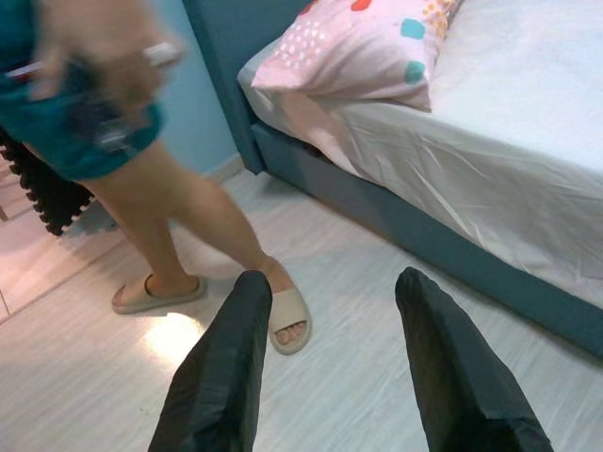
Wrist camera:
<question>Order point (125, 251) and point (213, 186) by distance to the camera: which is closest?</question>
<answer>Point (213, 186).</answer>
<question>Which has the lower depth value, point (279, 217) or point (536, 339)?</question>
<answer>Point (536, 339).</answer>
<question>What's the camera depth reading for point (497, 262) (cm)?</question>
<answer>77 centimetres.</answer>
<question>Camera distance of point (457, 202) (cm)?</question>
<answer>73 centimetres.</answer>
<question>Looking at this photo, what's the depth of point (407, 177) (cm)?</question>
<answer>79 centimetres.</answer>
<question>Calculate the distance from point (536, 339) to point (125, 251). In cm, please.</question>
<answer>109 centimetres.</answer>
